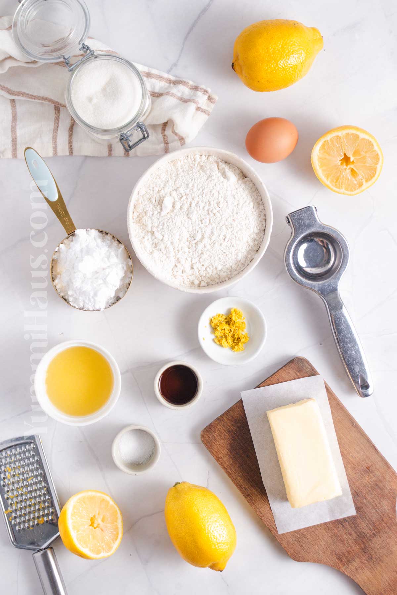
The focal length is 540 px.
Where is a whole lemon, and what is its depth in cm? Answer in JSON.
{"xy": [198, 525], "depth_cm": 52.4}
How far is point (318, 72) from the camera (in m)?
0.595
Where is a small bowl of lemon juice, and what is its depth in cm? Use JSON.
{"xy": [77, 382], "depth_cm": 57.2}
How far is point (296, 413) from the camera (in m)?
0.558
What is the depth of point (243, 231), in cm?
54.4
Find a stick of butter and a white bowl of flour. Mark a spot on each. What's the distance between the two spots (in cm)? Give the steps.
Stick of butter: at (303, 453), depth ≈ 55.8 cm
White bowl of flour: at (200, 219), depth ≈ 53.9 cm
Gap across the image ≈ 26.0 cm
Depth gap = 55.8 − 53.9 = 1.9 cm
Straight-line distance = √(gap across the image² + depth gap²) = √(26.0² + 1.9²) = 26.1 cm
